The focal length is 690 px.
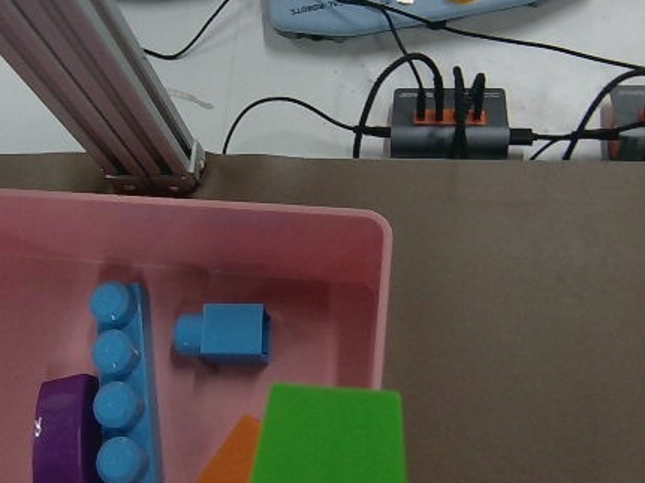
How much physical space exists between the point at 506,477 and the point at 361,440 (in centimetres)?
29.5

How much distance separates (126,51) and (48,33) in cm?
4.7

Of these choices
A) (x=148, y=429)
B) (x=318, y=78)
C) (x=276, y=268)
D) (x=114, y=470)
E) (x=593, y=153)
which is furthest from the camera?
(x=318, y=78)

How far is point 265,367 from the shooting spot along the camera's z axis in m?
0.444

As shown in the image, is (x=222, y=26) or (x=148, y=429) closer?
(x=148, y=429)

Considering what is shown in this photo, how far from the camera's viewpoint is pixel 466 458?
414 millimetres

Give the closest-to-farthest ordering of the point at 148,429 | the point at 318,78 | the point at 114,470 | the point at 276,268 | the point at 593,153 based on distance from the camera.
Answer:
the point at 114,470, the point at 148,429, the point at 276,268, the point at 593,153, the point at 318,78

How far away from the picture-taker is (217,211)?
381mm

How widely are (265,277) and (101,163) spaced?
0.138m

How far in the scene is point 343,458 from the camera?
0.461 feet

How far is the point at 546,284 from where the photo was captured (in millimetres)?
445

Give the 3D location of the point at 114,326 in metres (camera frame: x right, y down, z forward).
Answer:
(-0.133, 0.055, 0.437)

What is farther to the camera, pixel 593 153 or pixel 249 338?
pixel 593 153

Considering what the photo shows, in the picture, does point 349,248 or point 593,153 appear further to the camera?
point 593,153

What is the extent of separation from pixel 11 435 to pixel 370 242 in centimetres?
26.9

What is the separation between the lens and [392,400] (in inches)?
6.30

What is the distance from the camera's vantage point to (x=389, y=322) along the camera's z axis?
0.446m

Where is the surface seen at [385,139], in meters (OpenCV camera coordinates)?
(0.054, -0.089, 0.605)

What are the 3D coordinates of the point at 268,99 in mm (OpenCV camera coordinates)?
(-49, -131, 630)

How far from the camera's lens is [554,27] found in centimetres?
63.0

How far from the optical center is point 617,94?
1.905 ft

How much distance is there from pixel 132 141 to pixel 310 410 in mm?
315

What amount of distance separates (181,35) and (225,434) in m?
0.416
